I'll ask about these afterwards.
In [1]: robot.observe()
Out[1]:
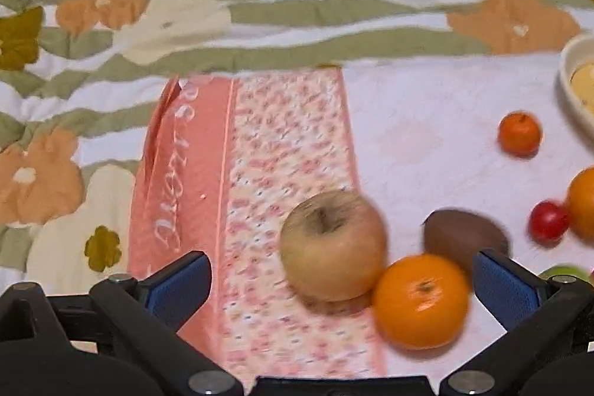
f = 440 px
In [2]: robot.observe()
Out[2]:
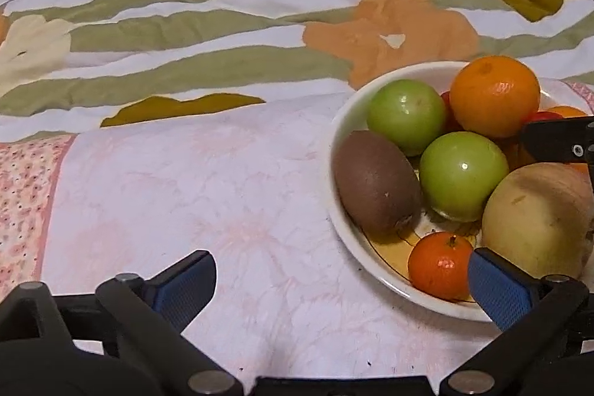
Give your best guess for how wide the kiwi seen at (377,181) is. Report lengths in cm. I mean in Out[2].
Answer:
4.8
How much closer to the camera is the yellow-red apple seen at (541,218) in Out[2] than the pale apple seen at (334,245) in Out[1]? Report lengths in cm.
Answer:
6.2
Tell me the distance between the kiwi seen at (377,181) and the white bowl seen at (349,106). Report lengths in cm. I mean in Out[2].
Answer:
6.8
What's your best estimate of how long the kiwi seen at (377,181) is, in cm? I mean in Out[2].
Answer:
6.9
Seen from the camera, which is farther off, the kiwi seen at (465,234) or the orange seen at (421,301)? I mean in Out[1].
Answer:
kiwi
